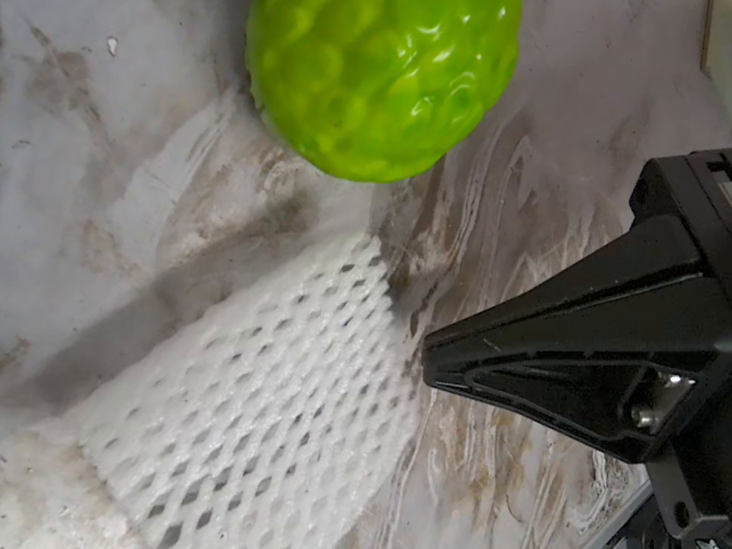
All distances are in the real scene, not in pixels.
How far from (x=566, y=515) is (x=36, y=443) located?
0.891ft

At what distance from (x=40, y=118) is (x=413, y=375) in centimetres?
15.6

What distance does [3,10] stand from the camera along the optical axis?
0.14m

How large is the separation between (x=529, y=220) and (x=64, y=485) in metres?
0.22

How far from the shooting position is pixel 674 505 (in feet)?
0.60

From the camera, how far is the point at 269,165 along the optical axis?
190 millimetres

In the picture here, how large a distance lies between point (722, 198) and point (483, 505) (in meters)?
0.15

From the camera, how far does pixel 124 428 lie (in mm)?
156

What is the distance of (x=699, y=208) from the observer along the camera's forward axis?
18.6 cm

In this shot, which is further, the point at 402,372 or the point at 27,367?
the point at 402,372

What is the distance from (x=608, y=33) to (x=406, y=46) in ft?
0.72

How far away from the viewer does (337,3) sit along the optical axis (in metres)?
0.14

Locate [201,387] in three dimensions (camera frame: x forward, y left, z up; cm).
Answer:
(17.2, 5.2, -3.3)

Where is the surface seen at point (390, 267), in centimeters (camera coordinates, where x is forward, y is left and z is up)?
(22.5, -0.8, 0.1)

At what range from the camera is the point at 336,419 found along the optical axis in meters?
0.21

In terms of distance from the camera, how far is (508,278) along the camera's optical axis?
0.27 metres

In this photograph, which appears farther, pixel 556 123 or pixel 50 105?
pixel 556 123

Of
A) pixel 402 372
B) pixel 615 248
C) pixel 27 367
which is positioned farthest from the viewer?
pixel 402 372

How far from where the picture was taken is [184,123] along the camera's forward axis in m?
0.17

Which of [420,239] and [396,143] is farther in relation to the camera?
[420,239]

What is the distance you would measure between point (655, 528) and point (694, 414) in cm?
22.7

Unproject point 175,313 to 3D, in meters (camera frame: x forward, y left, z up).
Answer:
(0.167, 0.058, -0.011)

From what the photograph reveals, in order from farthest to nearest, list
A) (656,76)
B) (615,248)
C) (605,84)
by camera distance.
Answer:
(656,76), (605,84), (615,248)
